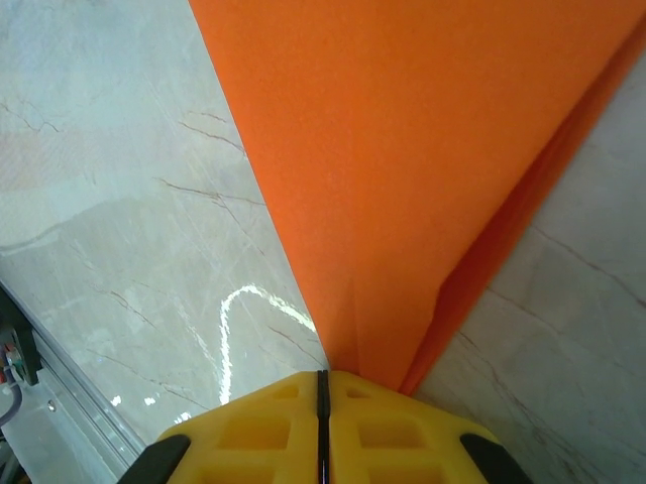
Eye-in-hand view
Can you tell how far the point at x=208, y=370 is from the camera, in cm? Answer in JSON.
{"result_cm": 13.3}
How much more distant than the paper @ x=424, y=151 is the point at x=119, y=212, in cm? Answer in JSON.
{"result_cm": 7.6}
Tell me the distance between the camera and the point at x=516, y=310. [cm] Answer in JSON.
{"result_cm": 6.0}
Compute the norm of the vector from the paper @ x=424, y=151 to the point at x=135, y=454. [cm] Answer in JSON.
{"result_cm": 24.3}
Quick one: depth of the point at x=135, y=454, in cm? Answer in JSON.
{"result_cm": 22.4}
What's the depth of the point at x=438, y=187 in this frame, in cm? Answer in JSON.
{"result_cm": 6.1}
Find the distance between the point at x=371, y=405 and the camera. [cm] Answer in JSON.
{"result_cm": 7.2}
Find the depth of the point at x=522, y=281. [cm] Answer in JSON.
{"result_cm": 5.8}
